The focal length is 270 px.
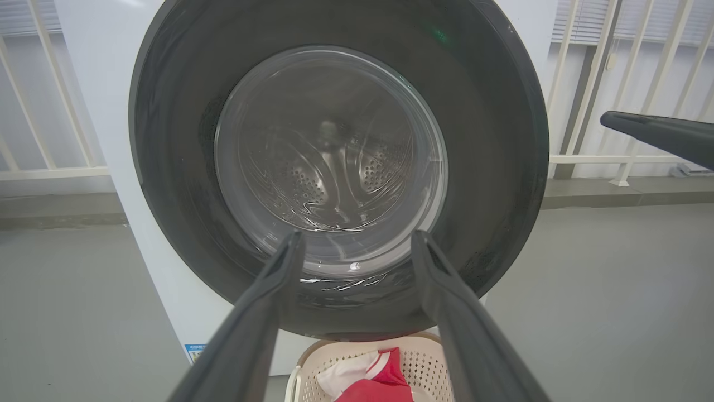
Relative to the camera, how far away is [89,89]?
0.31 m

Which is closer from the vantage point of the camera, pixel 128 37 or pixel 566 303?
pixel 128 37

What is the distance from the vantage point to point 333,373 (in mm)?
507

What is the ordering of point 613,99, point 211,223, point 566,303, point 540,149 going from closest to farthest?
point 540,149 → point 211,223 → point 566,303 → point 613,99

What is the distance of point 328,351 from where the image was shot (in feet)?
1.66

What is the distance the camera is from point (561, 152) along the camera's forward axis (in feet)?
4.71

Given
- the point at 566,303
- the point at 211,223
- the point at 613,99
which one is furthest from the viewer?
the point at 613,99

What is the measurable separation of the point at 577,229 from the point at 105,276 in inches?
72.03

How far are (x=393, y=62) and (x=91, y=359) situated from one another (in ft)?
3.01

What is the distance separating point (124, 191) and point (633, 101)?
1923 mm

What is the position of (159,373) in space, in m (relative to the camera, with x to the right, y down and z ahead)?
(-0.442, 0.403, 0.583)

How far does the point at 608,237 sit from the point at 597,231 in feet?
0.15

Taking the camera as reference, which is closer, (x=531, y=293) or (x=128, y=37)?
(x=128, y=37)

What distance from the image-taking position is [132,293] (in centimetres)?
81.3

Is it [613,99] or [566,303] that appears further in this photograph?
[613,99]

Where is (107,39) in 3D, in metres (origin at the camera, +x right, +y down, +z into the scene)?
(-0.286, -0.178, 0.294)

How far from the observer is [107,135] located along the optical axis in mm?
335

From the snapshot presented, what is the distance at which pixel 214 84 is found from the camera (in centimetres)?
31.3

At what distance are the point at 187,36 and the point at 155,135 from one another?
0.12 meters

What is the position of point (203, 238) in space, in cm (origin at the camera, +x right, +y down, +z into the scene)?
(-21.8, 6.4, 38.2)

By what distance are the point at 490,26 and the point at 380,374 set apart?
533 mm

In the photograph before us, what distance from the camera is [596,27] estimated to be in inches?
44.50

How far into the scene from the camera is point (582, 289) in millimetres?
811
